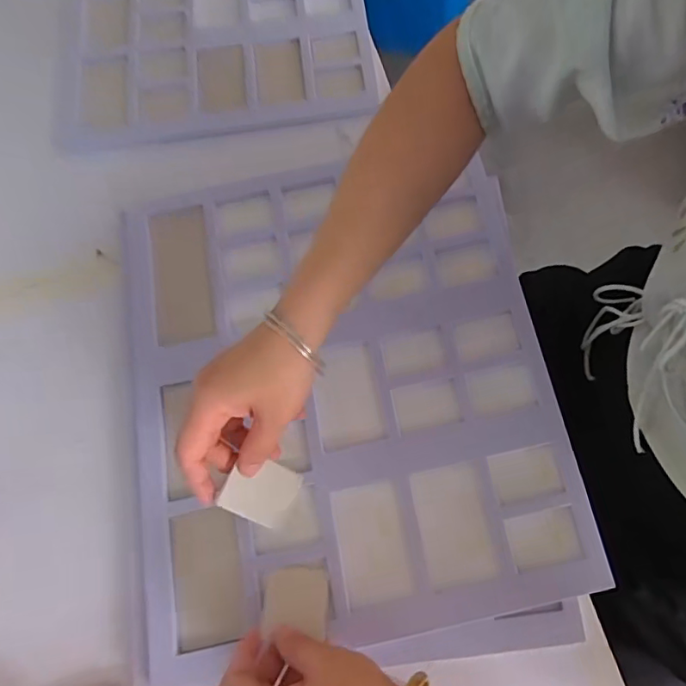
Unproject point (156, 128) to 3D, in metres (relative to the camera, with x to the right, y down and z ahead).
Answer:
(-0.193, -0.229, 0.605)

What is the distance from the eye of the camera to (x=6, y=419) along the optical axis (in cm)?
52.2

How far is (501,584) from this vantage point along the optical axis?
1.264 feet

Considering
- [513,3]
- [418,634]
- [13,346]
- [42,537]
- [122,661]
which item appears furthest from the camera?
[13,346]

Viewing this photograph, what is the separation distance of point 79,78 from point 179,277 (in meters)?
0.312

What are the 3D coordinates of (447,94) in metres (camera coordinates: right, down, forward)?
(0.067, -0.155, 0.326)

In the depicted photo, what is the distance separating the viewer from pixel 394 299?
47.2 centimetres

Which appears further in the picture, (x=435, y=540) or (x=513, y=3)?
(x=435, y=540)

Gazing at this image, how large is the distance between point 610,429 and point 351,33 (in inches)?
20.25

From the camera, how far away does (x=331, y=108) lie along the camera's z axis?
0.578 metres

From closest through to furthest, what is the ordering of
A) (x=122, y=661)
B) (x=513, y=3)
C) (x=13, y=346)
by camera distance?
(x=513, y=3) < (x=122, y=661) < (x=13, y=346)

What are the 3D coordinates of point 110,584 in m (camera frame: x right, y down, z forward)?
(-0.188, 0.202, 0.466)

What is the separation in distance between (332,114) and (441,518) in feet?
1.413

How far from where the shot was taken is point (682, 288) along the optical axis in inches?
14.32

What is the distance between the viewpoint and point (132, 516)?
1.611 ft

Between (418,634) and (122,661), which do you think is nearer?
(418,634)

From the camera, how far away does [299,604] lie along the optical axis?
1.321ft

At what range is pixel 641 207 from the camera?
0.533m

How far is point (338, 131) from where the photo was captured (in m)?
0.588

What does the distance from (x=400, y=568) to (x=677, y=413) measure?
0.241 metres

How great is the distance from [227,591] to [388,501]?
138 mm

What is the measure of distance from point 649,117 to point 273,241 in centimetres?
33.1

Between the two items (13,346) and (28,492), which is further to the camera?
(13,346)
